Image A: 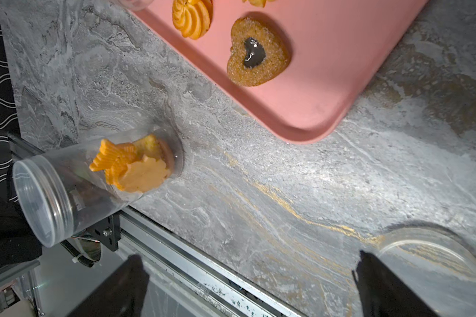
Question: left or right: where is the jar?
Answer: Left

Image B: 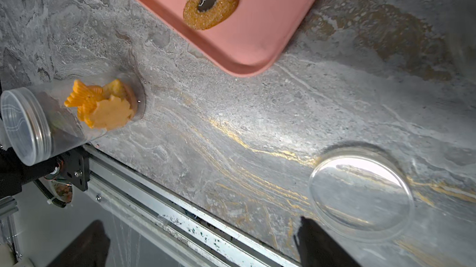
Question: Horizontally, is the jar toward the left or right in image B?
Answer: Left

